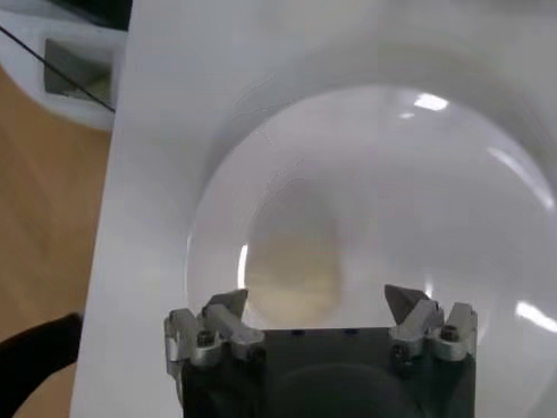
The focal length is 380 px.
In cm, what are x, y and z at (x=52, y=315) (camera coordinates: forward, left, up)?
(126.6, 72.6, -34.3)

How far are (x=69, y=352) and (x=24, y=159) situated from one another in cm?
66.3

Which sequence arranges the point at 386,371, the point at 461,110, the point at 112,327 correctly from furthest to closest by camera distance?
the point at 112,327 > the point at 461,110 > the point at 386,371

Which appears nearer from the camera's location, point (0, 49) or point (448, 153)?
point (448, 153)

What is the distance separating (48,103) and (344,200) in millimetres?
948

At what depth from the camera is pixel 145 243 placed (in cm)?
35.6

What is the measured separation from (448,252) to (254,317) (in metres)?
0.18

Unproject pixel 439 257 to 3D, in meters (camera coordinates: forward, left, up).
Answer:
(0.311, -0.138, -0.041)

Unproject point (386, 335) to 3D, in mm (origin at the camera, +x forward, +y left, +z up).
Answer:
(163, -48, -56)

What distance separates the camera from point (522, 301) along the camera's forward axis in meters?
0.30

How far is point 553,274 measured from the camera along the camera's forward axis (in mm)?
289

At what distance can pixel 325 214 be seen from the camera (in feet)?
1.06

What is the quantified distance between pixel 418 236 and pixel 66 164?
122.4cm

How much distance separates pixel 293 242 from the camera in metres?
0.33

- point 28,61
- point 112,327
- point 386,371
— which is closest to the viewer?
point 386,371

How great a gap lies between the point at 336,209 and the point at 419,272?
3.52 inches

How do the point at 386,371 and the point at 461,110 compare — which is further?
the point at 461,110

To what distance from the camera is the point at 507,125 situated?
0.30 m

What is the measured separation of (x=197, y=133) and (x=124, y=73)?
0.288ft

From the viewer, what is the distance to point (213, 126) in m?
0.34

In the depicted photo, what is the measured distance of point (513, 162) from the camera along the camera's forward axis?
0.945ft

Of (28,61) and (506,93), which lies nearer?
(506,93)

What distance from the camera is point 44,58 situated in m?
0.92
